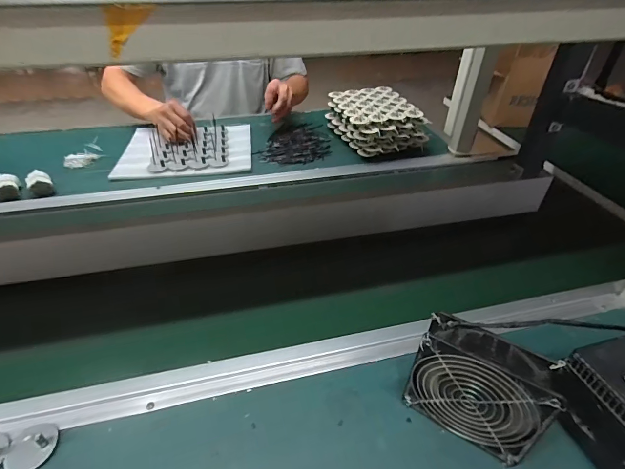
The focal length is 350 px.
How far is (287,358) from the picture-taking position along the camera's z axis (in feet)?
1.449

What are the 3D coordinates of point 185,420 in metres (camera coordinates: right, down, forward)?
(-0.139, 0.205, 0.381)

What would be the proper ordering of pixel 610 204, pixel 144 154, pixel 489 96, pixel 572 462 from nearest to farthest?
pixel 572 462
pixel 610 204
pixel 144 154
pixel 489 96

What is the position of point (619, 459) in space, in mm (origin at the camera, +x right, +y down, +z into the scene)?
(278, 204, 314)

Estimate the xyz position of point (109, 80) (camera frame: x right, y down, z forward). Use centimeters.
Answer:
(-57.4, -43.5, 97.9)

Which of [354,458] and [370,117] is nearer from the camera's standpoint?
[354,458]

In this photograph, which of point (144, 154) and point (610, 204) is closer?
point (610, 204)

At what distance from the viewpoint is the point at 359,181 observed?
2.734ft

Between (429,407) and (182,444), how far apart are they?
0.264 meters

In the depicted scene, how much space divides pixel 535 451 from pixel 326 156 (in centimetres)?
69.0

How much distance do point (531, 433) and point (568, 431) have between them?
9.2 centimetres

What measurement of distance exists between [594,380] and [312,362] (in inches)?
11.34

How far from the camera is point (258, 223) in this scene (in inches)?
30.82

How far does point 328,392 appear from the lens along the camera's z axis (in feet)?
1.309

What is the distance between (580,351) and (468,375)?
129 mm

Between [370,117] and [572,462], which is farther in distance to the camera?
[370,117]

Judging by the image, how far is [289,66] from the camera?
1.175m

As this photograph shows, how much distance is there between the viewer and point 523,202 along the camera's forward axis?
2.175 feet

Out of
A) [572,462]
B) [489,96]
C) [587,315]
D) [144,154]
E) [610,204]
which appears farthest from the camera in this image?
[489,96]

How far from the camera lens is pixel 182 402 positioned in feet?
1.299

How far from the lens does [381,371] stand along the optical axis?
0.411 metres

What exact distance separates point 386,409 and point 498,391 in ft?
0.407

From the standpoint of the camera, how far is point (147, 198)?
737mm
